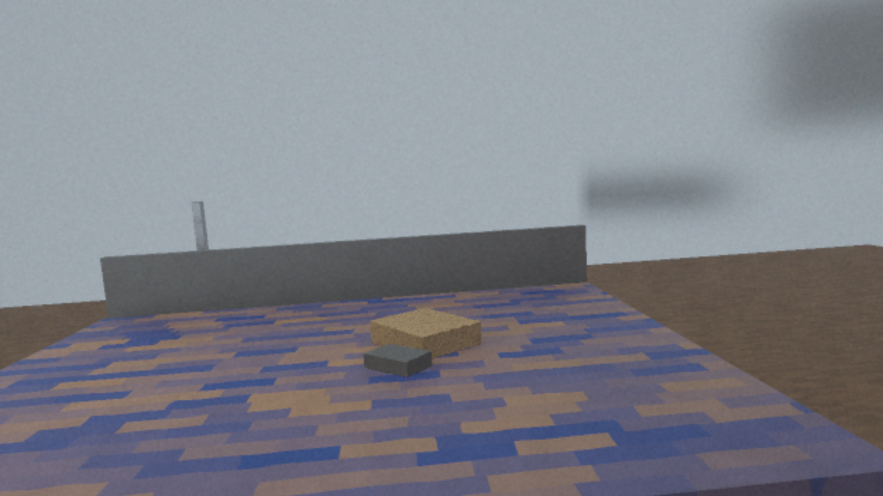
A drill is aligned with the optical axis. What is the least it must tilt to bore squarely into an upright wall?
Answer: Approx. 7 deg.
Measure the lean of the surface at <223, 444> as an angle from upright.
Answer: Approx. 90 deg.
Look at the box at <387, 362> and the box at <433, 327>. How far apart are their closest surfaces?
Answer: Approx. 1 centimetre.
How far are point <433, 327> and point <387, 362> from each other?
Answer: Approx. 11 centimetres.
